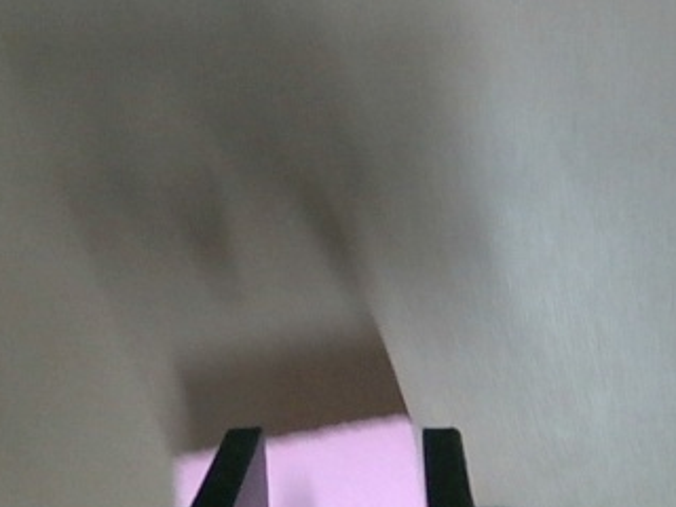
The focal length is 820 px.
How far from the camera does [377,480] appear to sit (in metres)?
0.230

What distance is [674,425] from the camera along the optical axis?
236mm

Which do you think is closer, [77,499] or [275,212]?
[275,212]

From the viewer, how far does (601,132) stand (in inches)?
8.72

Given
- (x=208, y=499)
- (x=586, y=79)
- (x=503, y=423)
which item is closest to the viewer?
(x=208, y=499)

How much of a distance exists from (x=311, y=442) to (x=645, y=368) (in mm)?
97

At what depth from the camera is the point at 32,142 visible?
0.234 meters

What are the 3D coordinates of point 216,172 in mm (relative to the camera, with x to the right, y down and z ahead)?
(-34, -23, 232)

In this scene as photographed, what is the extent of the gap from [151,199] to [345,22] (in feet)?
0.243

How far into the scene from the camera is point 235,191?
0.232 m

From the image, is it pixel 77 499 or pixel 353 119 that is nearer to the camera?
pixel 353 119

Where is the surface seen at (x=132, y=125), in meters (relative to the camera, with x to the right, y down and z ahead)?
(-0.057, -0.036, 0.231)

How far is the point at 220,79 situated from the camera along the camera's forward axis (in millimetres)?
227

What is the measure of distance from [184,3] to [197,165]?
45 millimetres

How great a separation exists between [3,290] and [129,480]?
0.218ft

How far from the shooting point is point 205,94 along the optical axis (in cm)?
22.8

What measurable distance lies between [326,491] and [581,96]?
12.9cm

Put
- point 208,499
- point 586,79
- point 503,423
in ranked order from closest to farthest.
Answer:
point 208,499, point 586,79, point 503,423

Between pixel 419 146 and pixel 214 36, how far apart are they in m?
0.065

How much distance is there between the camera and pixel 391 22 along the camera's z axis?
220 mm

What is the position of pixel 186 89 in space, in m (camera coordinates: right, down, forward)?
(-0.042, -0.046, 0.228)

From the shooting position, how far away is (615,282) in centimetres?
22.9

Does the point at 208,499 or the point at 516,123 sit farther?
the point at 516,123
